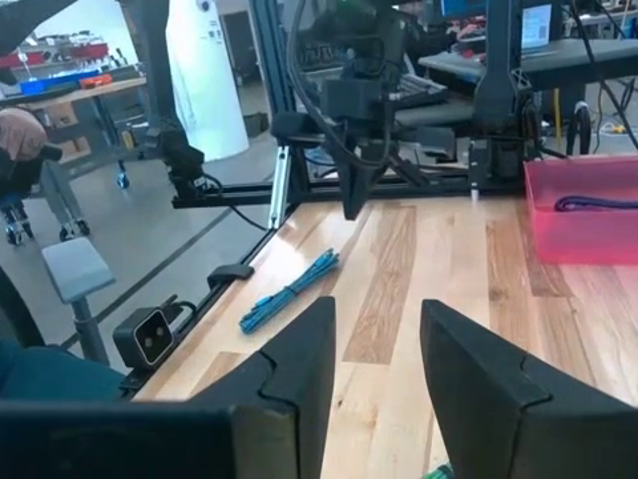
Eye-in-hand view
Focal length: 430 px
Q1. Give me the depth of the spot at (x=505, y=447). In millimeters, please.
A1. I'd say 62 millimeters.

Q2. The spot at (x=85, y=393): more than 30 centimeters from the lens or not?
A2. yes

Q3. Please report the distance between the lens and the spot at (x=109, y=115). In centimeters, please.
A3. I'd estimate 378.1 centimeters.

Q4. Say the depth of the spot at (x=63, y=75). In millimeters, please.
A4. That's 3352 millimeters.

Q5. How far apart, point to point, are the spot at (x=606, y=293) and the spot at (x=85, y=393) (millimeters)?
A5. Looks like 799 millimeters.

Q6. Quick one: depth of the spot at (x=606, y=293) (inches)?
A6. Its depth is about 16.2 inches.

